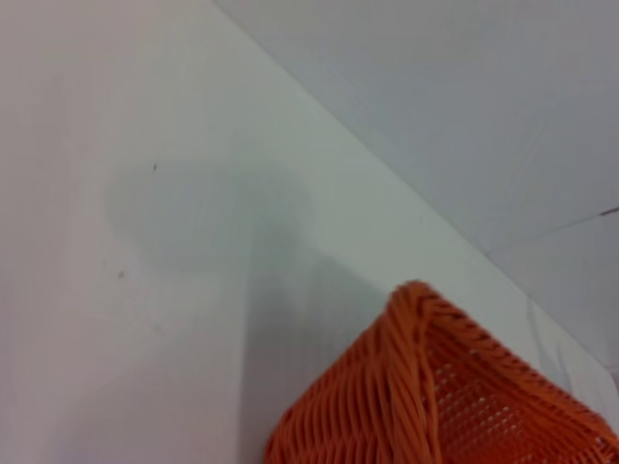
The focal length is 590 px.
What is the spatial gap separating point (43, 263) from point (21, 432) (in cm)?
5.7

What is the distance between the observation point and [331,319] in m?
0.336

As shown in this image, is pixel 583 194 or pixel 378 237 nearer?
pixel 378 237

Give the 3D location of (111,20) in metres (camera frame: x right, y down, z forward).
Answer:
(-0.091, -0.102, 0.282)

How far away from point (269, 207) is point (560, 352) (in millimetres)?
507

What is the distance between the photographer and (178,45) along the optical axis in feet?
1.041

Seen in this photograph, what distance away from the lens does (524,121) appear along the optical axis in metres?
0.448

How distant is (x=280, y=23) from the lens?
0.377 meters

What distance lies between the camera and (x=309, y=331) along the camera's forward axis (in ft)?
1.033

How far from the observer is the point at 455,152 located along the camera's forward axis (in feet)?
1.566

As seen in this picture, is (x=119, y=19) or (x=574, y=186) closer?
(x=119, y=19)

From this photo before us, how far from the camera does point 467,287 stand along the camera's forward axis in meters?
0.530

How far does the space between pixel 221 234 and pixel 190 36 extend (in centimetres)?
12.1

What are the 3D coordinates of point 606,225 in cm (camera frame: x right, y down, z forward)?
(28.5, -0.8, 55.9)

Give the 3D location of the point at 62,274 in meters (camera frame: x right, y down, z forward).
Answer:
(-0.085, 0.014, 0.210)

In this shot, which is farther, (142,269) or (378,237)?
(378,237)

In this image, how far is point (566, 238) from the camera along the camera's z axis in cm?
57.7

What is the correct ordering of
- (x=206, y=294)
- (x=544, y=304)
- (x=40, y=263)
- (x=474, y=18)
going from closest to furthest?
1. (x=40, y=263)
2. (x=206, y=294)
3. (x=474, y=18)
4. (x=544, y=304)

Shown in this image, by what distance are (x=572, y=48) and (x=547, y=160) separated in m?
0.113

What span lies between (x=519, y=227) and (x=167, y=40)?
385 millimetres

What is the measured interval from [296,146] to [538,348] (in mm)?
398

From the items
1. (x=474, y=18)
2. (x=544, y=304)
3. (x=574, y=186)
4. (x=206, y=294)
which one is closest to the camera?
(x=206, y=294)

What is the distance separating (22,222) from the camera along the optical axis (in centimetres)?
20.6
